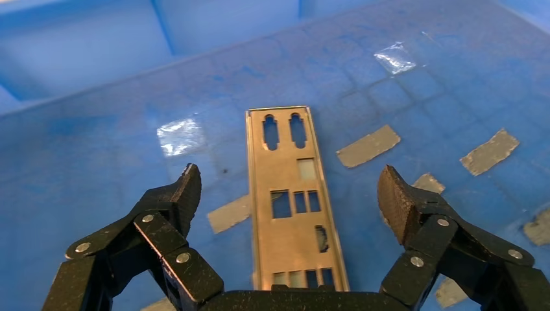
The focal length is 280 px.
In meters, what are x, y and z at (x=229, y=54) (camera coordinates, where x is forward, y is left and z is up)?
(0.284, 0.047, 0.106)

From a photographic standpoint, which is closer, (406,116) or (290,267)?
(290,267)

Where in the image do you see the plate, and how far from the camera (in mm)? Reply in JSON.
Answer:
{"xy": [292, 201], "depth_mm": 193}

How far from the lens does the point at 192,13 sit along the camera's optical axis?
0.846 feet

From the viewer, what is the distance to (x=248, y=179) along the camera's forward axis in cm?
20.7

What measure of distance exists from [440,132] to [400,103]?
0.127 feet

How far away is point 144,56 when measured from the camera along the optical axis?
267mm

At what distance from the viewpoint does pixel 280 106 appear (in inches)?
9.48

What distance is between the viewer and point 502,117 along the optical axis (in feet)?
0.72

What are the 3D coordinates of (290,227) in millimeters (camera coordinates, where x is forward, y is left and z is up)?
(184, -9, -45)

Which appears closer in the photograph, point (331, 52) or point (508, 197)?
point (508, 197)

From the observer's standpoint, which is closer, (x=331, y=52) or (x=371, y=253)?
(x=371, y=253)

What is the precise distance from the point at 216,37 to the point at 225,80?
0.05m

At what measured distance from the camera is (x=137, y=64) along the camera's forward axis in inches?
10.57

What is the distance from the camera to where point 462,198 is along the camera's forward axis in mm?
186

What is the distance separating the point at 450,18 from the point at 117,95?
345 mm

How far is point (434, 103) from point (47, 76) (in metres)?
0.34

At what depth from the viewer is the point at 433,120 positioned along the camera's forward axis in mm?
223
